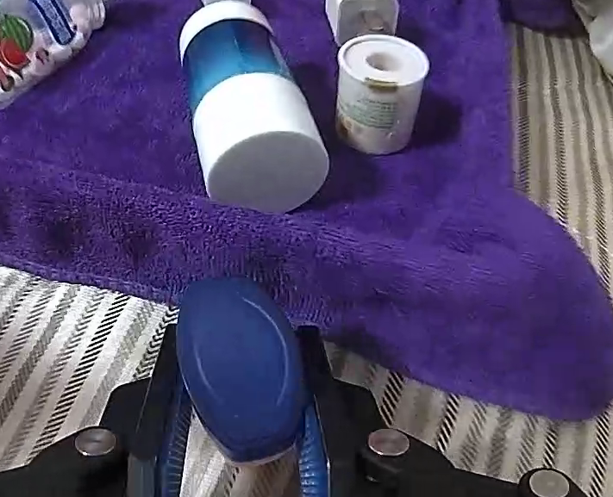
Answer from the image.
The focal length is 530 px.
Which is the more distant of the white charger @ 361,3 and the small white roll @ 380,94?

white charger

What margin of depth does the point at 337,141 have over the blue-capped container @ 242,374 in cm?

8.8

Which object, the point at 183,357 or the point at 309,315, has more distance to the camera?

point at 309,315

